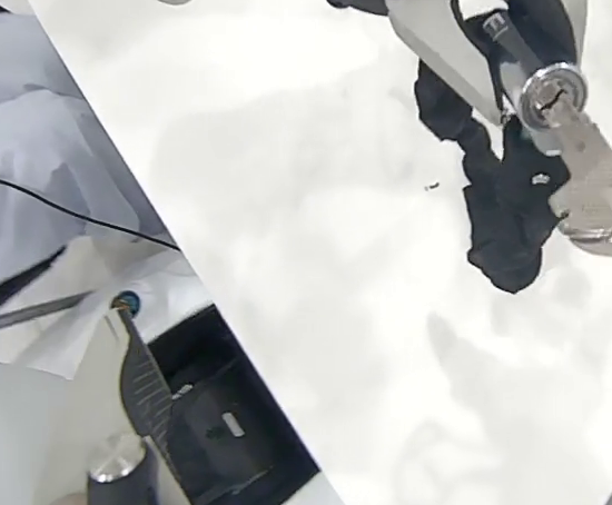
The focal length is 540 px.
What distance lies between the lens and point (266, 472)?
817mm

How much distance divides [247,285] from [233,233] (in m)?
0.048

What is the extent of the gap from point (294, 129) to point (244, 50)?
92mm

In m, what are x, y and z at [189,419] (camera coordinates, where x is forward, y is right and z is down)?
(0.848, -0.179, 0.256)

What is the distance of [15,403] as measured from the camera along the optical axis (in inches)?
17.71

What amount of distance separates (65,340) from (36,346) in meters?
0.056

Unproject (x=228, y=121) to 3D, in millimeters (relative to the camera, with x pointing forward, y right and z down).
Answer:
(507, -70, -116)

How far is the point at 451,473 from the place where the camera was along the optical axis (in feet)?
1.283

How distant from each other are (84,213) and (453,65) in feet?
2.266

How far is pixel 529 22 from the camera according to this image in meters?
0.145

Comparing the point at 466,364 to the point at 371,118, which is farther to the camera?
the point at 371,118

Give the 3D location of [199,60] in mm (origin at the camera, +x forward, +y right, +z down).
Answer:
(526, -98, -175)

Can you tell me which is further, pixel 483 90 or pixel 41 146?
pixel 41 146

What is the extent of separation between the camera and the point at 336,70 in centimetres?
47.2

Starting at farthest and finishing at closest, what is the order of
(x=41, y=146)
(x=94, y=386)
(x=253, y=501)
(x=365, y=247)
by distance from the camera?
(x=253, y=501), (x=41, y=146), (x=365, y=247), (x=94, y=386)

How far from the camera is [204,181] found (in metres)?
0.509

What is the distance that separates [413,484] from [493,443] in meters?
0.072

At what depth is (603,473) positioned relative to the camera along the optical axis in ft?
1.136

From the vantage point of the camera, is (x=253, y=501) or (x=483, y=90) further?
(x=253, y=501)

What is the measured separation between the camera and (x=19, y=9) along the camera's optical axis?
4.977 feet

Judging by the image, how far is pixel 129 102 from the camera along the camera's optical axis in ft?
1.802

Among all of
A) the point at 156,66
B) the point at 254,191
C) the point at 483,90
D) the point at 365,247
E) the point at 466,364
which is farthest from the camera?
the point at 156,66

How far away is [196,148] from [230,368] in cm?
43.4
